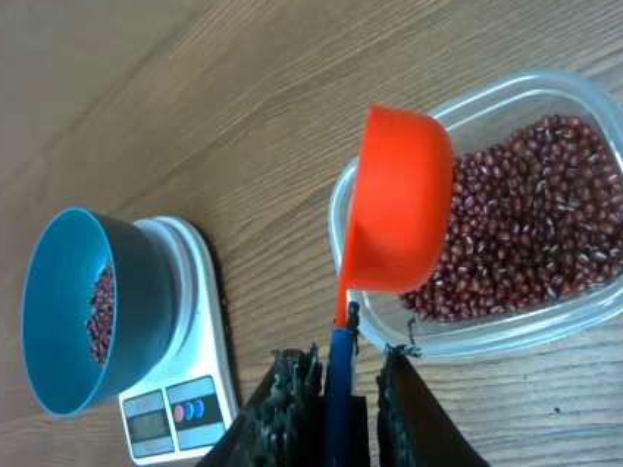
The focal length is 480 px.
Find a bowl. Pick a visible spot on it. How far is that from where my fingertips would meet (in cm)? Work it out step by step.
Where the fingertips would meet: at (352, 376), depth: about 9.5 cm
Bowl: at (87, 240), depth: about 45.0 cm
Forward = object depth - fingertip depth = 45.0 - 9.5 = 35.5 cm
Right of the fingertips: about -25.2 cm
Down from the fingertips: about 0.3 cm
Straight-line distance = sqrt(forward^2 + right^2 + down^2) = sqrt(35.5^2 + (-25.2)^2 + 0.3^2) = 43.5 cm
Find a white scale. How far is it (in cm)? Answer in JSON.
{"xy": [178, 406], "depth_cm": 41.9}
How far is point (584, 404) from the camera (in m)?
0.254
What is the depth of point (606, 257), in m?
0.229
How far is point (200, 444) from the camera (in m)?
0.403
